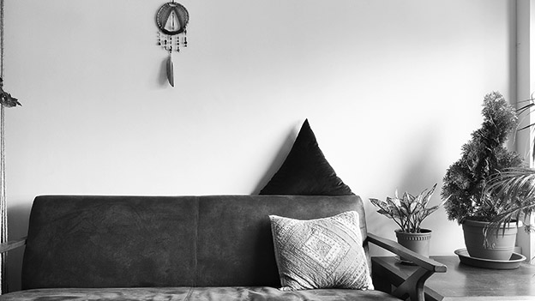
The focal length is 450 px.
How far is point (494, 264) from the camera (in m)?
2.324
